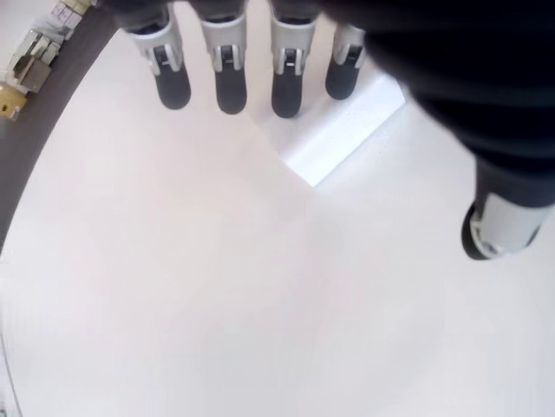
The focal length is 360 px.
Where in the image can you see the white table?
(217,286)

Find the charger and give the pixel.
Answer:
(342, 130)

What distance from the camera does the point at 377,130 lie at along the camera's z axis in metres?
0.166

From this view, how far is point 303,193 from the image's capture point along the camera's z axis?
175 mm
